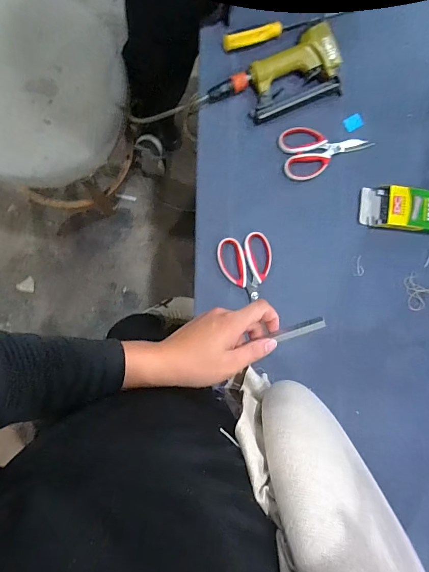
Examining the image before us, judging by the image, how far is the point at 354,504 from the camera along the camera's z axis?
35.8 cm

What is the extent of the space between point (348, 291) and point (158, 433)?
49.3cm

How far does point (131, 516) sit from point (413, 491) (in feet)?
2.10

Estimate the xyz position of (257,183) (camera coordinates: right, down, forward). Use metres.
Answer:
(0.082, -0.195, 0.678)

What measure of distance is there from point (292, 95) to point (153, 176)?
30.03 inches

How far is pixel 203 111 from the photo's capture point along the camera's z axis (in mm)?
665

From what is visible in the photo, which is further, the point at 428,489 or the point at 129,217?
the point at 129,217

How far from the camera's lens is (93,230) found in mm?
1384

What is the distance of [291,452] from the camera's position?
1.198ft

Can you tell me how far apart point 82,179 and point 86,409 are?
2.310 feet

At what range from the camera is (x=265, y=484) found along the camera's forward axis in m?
0.36

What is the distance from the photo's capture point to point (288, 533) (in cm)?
31.4

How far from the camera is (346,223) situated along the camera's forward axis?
2.305ft

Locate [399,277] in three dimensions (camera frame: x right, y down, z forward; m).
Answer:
(0.372, -0.017, 0.716)

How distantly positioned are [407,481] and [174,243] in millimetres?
1098

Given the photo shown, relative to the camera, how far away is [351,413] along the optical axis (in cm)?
69.8

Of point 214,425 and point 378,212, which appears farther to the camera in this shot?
point 378,212

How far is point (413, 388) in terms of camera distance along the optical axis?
0.71 meters

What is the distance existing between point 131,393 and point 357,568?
24.8 cm

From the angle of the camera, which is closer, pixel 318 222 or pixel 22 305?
pixel 318 222

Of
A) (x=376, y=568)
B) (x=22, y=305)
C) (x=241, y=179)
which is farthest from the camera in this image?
(x=22, y=305)

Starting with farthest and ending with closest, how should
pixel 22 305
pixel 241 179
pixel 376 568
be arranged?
pixel 22 305
pixel 241 179
pixel 376 568

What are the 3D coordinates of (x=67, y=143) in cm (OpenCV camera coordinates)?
(-34.0, -33.0, 82.4)
